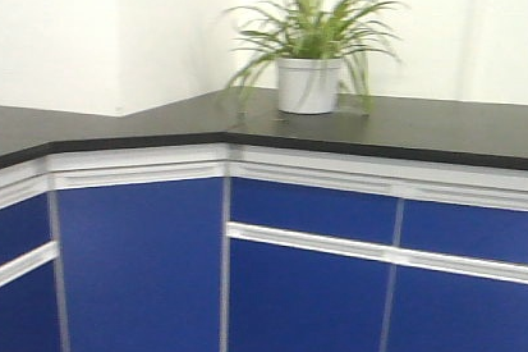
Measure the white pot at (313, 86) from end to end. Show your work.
Actual size ≈ 14.1 cm
Opposite edges: (279, 86), (338, 86)
Apparent size = 338 - 279 = 59 px
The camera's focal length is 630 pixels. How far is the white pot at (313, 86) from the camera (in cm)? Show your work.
Depth = focal length * actual size / apparent size = 630 * 14.1 / 59 = 150.6 cm
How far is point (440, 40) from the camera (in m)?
1.776
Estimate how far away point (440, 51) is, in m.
1.790
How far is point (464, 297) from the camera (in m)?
1.299
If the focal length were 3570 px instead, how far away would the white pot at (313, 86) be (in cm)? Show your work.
Depth = focal length * actual size / apparent size = 3570 * 14.1 / 59 = 853.2 cm
